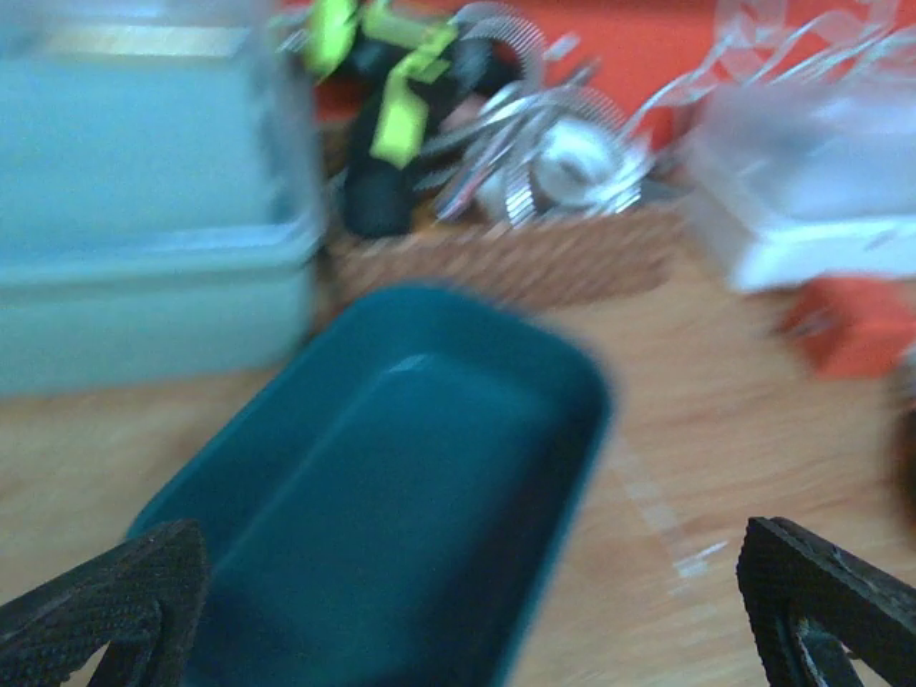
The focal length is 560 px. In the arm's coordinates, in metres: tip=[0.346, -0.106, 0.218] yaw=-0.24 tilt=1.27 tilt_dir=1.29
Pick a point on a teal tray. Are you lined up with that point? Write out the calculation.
Teal tray: pixel (382, 504)
Spot straight below the gripper: below the image
Error right in the image ≈ -0.031 m
Error up in the image ≈ 0.121 m
Image right, in the arm's axes = (cos(yaw), sin(yaw)) = (cos(-0.24), sin(-0.24)) = (0.971, -0.238)
Image up, in the arm's axes = (-sin(yaw), cos(yaw)) = (0.238, 0.971)
Move = error right × image right + error up × image up = -0.031 × (0.971, -0.238) + 0.121 × (0.238, 0.971) = (-0.001, 0.125) m
Goal = tip + move = (0.346, -0.106) + (-0.001, 0.125) = (0.345, 0.019) m
Distance to move = √((-0.001)² + 0.125²) = 0.125 m
Lined up (within 0.02 m)? 0.125 ≥ 0.02, so no
